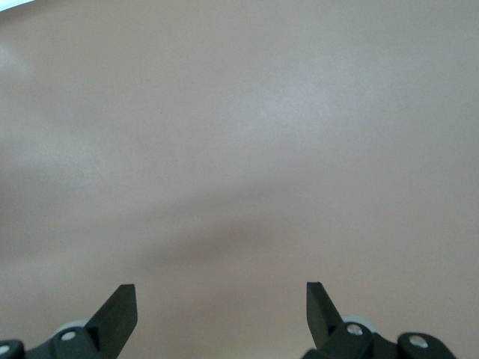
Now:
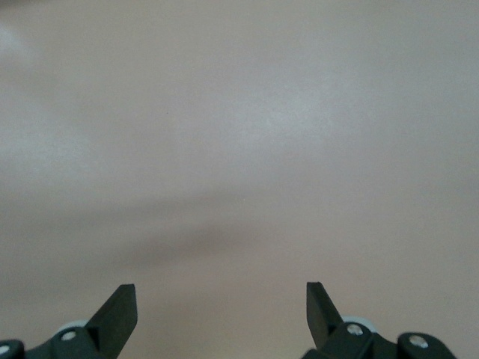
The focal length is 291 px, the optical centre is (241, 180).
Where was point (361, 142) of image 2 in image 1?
[361, 124]
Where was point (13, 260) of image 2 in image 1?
[31, 267]
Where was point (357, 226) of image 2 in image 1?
[364, 212]
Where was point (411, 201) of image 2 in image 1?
[419, 181]
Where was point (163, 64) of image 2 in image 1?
[153, 64]
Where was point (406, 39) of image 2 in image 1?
[401, 10]
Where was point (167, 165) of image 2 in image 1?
[165, 164]
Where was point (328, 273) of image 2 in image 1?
[338, 261]
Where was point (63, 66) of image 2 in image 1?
[58, 77]
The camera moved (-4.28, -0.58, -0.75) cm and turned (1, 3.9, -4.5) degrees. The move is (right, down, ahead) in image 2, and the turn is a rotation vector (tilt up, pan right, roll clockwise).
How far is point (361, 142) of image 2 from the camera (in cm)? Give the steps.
Match in image 1: (361, 124)
Lens distortion: small
Without the rotation = (361, 124) rotated by (-1, -3.9, 4.5) degrees = (342, 139)
Shift in x = 342 - 361 = -19 px
Pixels from centre = 342 - 241 = 101 px
Depth = (focal length * move right - pixels from centre * move ahead) / shift = (291 * (-4.28) - 101 * (-0.75)) / (-19) = (-1245.48 - (-75.75)) / (-19) = -1169.73 / (-19) = 61.6 cm
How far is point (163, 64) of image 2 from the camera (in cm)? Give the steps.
Match in image 1: (153, 64)
Lens distortion: small
Without the rotation = (153, 64) rotated by (-1, -3.9, 4.5) degrees = (141, 60)
Shift in x = 141 - 163 = -22 px
Pixels from centre = 141 - 241 = -100 px
Depth = (focal length * move right - pixels from centre * move ahead) / shift = (291 * (-4.28) - (-100) * (-0.75)) / (-22) = (-1245.48 - 75) / (-22) = -1320.48 / (-22) = 60.0 cm
